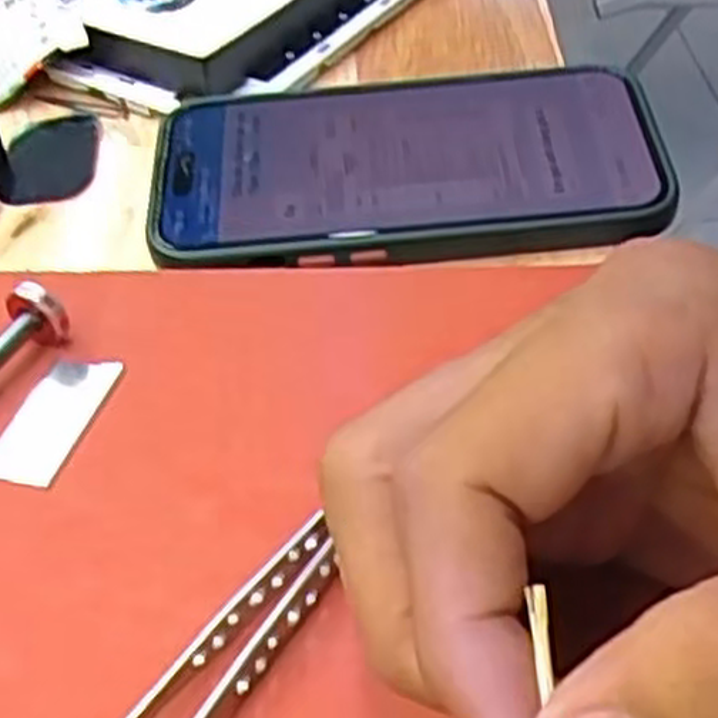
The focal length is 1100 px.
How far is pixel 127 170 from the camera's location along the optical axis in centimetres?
34.5

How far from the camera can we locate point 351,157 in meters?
0.323

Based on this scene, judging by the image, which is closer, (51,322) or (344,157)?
(51,322)

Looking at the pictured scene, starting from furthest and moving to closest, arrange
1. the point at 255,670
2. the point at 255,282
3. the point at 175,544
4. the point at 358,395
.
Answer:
the point at 255,282
the point at 358,395
the point at 175,544
the point at 255,670

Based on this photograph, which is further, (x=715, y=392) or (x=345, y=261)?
(x=345, y=261)

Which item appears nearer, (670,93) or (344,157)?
(344,157)

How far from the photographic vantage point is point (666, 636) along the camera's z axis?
141 mm

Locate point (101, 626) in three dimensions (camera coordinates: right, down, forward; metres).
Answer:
(-0.051, 0.053, 0.223)

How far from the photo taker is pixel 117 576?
0.232m

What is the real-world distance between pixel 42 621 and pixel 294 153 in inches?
6.25

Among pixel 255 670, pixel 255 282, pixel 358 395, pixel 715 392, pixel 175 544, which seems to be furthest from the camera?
pixel 255 282

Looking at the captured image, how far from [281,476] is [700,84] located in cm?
148.9

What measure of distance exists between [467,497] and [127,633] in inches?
3.91

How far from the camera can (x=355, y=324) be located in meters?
0.282

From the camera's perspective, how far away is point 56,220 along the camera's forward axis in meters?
0.334

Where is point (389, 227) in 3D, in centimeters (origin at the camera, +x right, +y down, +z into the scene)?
(0.8, -3.6, 30.3)

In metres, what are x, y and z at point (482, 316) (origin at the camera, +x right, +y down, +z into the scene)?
(0.031, -0.011, 0.279)

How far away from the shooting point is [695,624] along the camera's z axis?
14.0 centimetres

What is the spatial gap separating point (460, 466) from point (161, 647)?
0.304 ft

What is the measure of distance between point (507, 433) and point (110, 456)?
12.8cm

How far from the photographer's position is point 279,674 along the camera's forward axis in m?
0.212

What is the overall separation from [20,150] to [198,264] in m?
0.103

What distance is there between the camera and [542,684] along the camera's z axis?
148 mm
